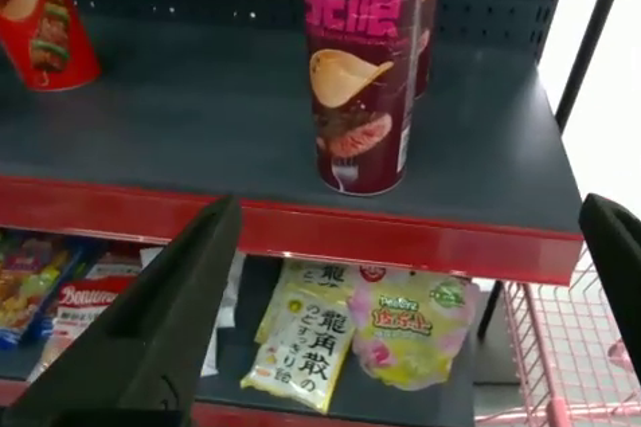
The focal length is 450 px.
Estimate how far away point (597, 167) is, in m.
2.036
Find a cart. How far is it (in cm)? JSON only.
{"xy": [559, 414], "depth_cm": 42.4}
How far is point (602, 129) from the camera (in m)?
2.224
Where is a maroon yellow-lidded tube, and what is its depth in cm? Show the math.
Position in the image: (28, 8)
Edge pixels: (3, 46), (73, 7)
Size in pixels = √((73 - 3)² + (46 - 7)²) = 80 px
True size ≈ 6.6 cm
Distance = focal length · true size / size in pixels = 450 · 6.6 / 80 = 37.1 cm
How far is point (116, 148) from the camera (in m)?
0.354
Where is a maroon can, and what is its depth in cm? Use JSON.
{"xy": [363, 15], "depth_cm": 22.7}
